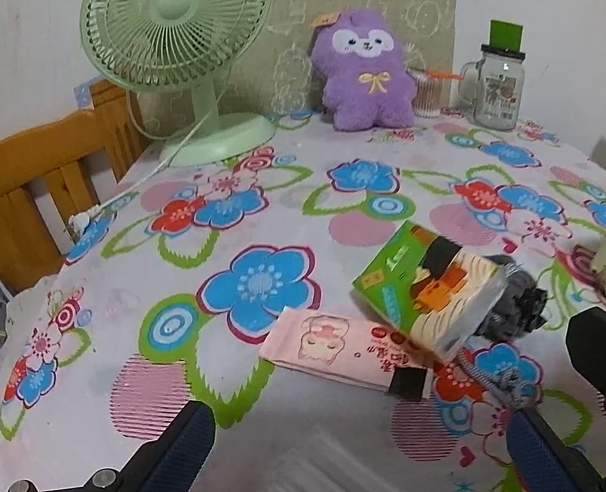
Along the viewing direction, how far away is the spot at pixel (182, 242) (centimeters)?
The spot at pixel (182, 242) has a depth from the camera of 29.3 centimetres.
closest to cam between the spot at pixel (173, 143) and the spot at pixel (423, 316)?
Of the spot at pixel (173, 143) and the spot at pixel (423, 316), the lower depth value goes to the spot at pixel (423, 316).
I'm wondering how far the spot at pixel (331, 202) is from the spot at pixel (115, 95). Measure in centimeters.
The distance separating the spot at pixel (115, 95) and the spot at pixel (331, 202) is roughly 43.6 centimetres.
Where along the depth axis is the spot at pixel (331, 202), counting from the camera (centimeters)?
The spot at pixel (331, 202) is at a depth of 31.8 centimetres.
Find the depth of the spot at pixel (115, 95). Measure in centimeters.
The estimated depth of the spot at pixel (115, 95) from the camera is 48.4 centimetres.
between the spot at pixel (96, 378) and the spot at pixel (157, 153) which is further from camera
Comparing the spot at pixel (157, 153) and the spot at pixel (96, 378), the more distant object is the spot at pixel (157, 153).
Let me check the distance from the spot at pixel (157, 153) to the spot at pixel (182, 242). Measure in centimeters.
The 3D distance between the spot at pixel (157, 153) and the spot at pixel (182, 242) comes to 28.5 centimetres.
